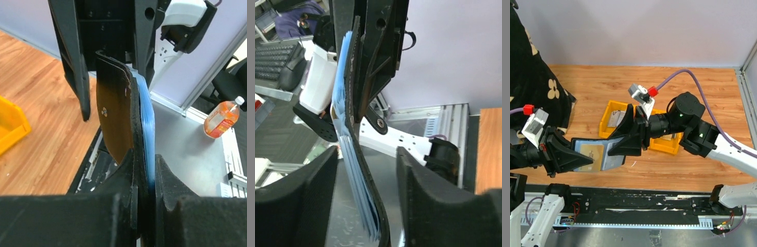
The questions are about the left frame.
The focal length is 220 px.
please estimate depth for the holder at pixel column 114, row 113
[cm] 17.6 centimetres
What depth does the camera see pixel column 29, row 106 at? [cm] 68.4 centimetres
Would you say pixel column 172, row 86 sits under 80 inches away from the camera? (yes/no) yes
